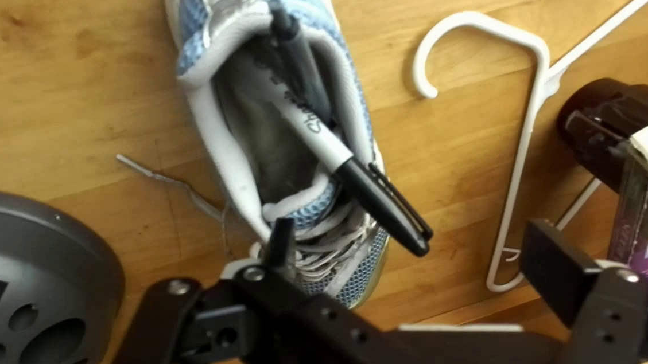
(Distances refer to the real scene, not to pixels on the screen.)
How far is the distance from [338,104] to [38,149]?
0.189m

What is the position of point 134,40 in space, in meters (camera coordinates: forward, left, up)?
(0.230, 0.103, 0.077)

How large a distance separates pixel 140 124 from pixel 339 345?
0.222m

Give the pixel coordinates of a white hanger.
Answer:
(523, 157)

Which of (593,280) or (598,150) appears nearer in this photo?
(593,280)

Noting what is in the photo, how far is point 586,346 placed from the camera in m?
0.080

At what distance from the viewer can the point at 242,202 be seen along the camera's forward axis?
18.9cm

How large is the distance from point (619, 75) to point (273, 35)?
0.313m

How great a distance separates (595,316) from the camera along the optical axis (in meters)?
0.090

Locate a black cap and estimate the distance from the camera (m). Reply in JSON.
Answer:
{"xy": [383, 204], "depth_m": 0.176}

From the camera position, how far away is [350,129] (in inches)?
7.45

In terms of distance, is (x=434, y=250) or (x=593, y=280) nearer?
(x=593, y=280)

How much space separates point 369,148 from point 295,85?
1.87 inches

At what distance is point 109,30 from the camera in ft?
0.738

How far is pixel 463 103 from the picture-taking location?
306mm

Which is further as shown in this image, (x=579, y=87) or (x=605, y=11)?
(x=579, y=87)

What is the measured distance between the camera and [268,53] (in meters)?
0.164

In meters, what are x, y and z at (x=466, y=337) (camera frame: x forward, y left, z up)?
(0.093, -0.032, -0.035)

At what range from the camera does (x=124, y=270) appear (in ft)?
1.057
